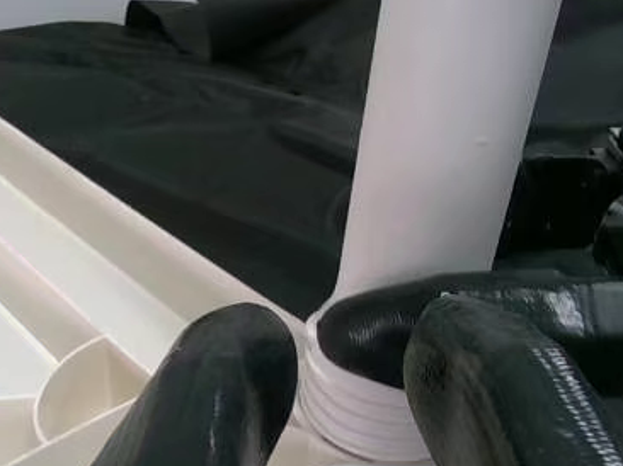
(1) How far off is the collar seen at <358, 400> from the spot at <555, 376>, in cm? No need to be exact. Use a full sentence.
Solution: The direct distance between the spot at <555, 376> and the collar seen at <358, 400> works out to 9 cm.
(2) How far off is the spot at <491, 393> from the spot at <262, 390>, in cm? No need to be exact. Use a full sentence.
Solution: The direct distance between the spot at <262, 390> and the spot at <491, 393> works out to 3 cm.
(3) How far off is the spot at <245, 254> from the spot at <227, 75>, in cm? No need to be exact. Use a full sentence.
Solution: The direct distance between the spot at <227, 75> and the spot at <245, 254> works out to 26 cm.
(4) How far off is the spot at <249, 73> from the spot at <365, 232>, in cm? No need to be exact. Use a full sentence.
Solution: The direct distance between the spot at <365, 232> and the spot at <249, 73> works out to 42 cm.
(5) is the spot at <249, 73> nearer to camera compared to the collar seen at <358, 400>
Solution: no
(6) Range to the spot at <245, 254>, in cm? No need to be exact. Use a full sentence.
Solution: The camera is separated from the spot at <245, 254> by 30 cm.
